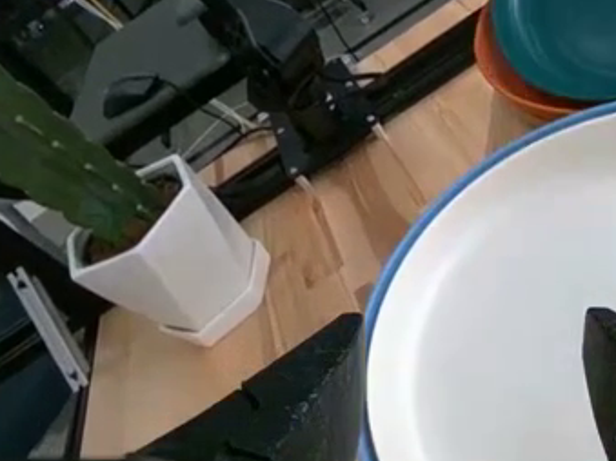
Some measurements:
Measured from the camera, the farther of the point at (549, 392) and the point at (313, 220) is the point at (313, 220).
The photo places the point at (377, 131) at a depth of twenty-seven inches.
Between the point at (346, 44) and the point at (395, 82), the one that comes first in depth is the point at (395, 82).
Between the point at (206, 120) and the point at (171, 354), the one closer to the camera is the point at (171, 354).
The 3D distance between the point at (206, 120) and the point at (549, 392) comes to thirty-eight inches.
